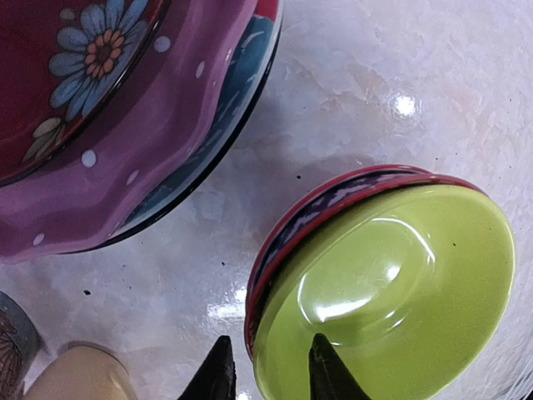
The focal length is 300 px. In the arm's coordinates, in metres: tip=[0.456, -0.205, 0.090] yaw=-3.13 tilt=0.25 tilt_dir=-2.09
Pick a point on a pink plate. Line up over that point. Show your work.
Pink plate: at (69, 206)
Where the gripper would land: (271, 346)
Error right in the picture ~ -0.076 m
Error up in the picture ~ 0.047 m
Picture right, in the arm's axes = (cos(yaw), sin(yaw)) = (cos(-3.13), sin(-3.13)) = (-1.000, -0.012)
Picture up, in the arm's axes = (-sin(yaw), cos(yaw)) = (0.012, -1.000)
Move = error right * picture right + error up * picture up = -0.076 * (-1.000, -0.012) + 0.047 * (0.012, -1.000) = (0.077, -0.046) m
New position = tip + move = (0.456, -0.205) + (0.077, -0.046) = (0.533, -0.251) m
Length of the move = sqrt(0.077**2 + (-0.046)**2) = 0.090 m
Lined up to begin with (within 0.02 m)? 0.090 >= 0.02, so no
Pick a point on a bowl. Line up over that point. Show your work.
Bowl: at (404, 278)
Where the gripper would land: (271, 346)
Error right in the picture ~ 0.080 m
Error up in the picture ~ -0.007 m, after correcting for the viewing angle (in raw pixels, the point is above the landing spot)
Picture right, in the arm's axes = (cos(yaw), sin(yaw)) = (cos(-3.13), sin(-3.13)) = (-1.000, -0.012)
Picture up, in the arm's axes = (-sin(yaw), cos(yaw)) = (0.012, -1.000)
Move = error right * picture right + error up * picture up = 0.080 * (-1.000, -0.012) + (-0.007) * (0.012, -1.000) = (-0.080, 0.006) m
New position = tip + move = (0.456, -0.205) + (-0.080, 0.006) = (0.376, -0.199) m
Length of the move = sqrt((-0.080)**2 + 0.006**2) = 0.080 m
Lined up to begin with (within 0.02 m)? 0.080 >= 0.02, so no
